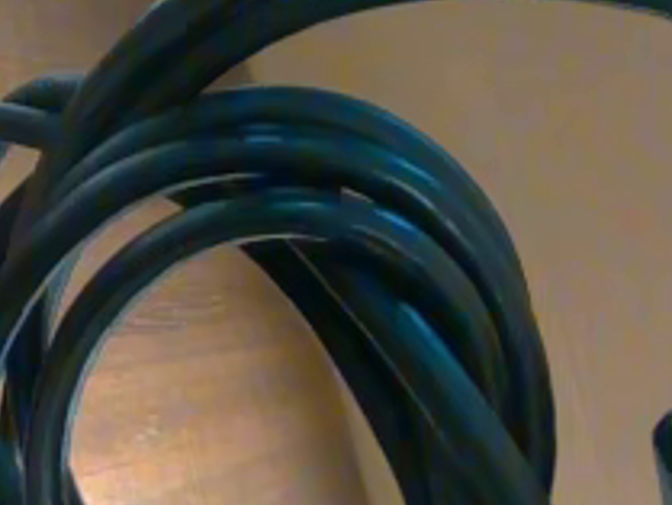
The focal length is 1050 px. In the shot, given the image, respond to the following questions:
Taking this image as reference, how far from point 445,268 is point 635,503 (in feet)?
2.423

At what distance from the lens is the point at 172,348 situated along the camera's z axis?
2.307 feet

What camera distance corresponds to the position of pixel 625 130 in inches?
31.89

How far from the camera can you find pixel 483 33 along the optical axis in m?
0.852

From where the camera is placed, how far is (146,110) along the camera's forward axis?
115mm

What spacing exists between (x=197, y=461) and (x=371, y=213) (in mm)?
603

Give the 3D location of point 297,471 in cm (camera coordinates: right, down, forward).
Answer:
(-3.2, 16.5, 79.9)

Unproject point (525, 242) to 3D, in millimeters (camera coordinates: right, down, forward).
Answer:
(135, -7, 838)

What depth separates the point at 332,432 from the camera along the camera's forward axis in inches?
34.08

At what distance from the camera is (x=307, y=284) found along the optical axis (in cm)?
11.6

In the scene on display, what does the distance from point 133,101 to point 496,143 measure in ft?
2.456

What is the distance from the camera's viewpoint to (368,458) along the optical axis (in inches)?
35.56

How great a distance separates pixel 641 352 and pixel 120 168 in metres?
0.734

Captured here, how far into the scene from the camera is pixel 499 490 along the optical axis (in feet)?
0.365

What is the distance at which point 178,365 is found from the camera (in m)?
0.702

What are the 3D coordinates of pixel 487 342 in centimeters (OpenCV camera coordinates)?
(1.5, 0.9, 11.5)
